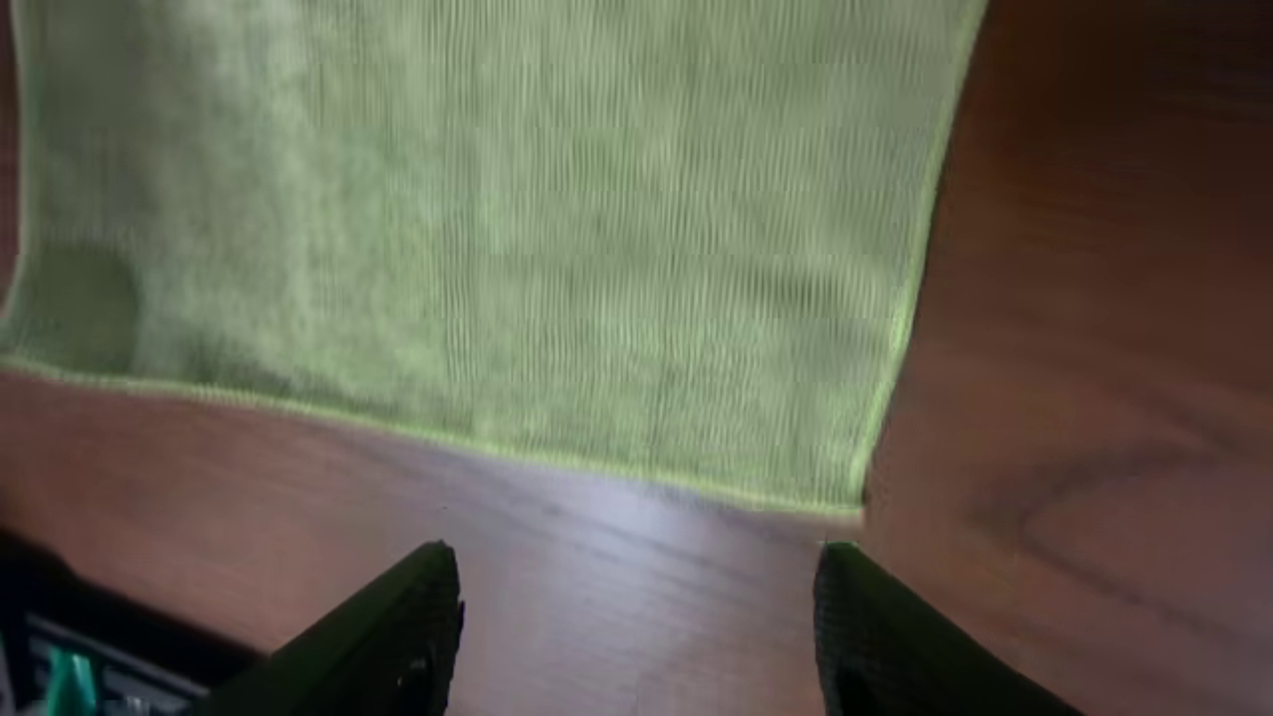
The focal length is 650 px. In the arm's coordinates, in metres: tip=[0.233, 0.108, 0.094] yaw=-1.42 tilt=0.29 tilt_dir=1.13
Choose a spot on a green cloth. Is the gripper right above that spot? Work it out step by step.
Green cloth: at (514, 227)
Going straight down, the gripper lands at: (718, 378)
Gap right in the image ≈ -0.064 m
Gap up in the image ≈ 0.044 m
Image right, in the arm's axes = (cos(yaw), sin(yaw)) = (cos(-1.42), sin(-1.42)) = (0.150, -0.989)
Image up, in the arm's axes = (-sin(yaw), cos(yaw)) = (0.989, 0.150)
Move = gap right * image right + gap up * image up = -0.064 * (0.150, -0.989) + 0.044 * (0.989, 0.150) = (0.034, 0.070) m
New position = tip + move = (0.233, 0.108) + (0.034, 0.070) = (0.267, 0.178) m
Distance to move = sqrt(0.034^2 + 0.070^2) = 0.078 m
Lined up (within 0.02 m)? 0.078 >= 0.02, so no
